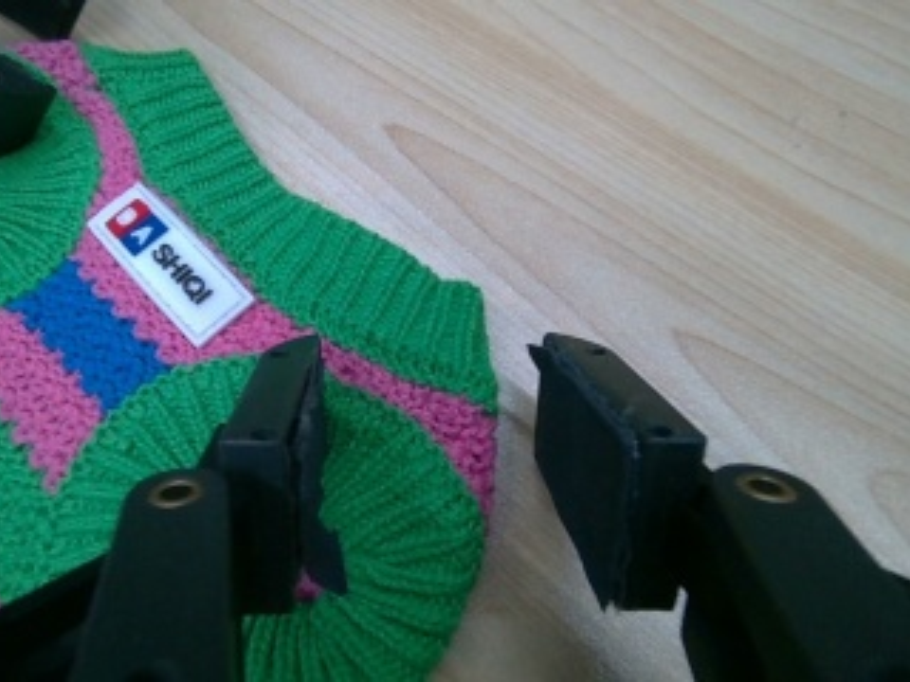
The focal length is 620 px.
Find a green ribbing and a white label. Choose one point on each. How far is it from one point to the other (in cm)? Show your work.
Green ribbing: at (328, 271), depth ≈ 11.2 cm
White label: at (174, 265), depth ≈ 11.9 cm
Offset in the image plane ≈ 3.0 cm
Depth offset = 11.9 - 11.2 = 0.7 cm
Distance = √(offset in the image plane² + depth offset²) = √(3.0² + 0.7²) = 3.1 cm
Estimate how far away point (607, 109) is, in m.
0.142
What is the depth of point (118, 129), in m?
0.135
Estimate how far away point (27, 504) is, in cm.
10.4
